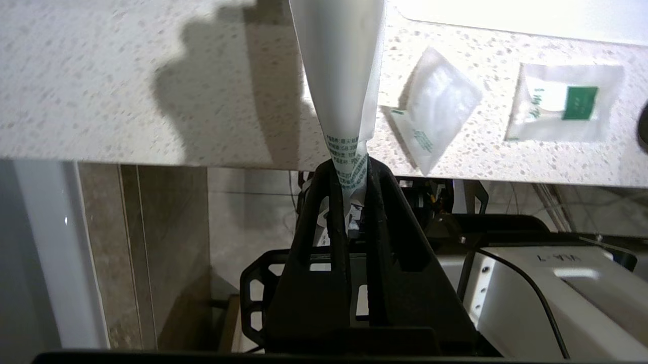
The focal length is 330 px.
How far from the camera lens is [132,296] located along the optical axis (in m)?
0.603

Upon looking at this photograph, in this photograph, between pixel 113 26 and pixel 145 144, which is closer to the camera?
pixel 113 26

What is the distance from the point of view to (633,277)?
0.409m

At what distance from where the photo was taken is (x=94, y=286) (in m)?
0.577

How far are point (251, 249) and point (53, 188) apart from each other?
886 mm

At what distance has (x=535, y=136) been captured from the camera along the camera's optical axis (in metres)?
0.298

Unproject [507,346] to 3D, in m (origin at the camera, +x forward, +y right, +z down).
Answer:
(0.420, 0.236, 0.212)

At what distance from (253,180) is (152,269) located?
1.940 ft

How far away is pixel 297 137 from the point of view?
0.910 feet

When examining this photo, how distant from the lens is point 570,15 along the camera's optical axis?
0.267m

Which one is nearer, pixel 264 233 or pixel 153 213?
pixel 153 213

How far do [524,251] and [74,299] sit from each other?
72.0 cm

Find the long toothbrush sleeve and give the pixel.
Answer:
[339,60]

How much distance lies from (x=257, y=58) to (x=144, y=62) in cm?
8.3

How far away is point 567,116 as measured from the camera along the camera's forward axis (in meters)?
0.290

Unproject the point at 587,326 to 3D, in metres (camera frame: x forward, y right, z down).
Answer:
(0.325, 0.262, 0.144)

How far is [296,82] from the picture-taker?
263 millimetres
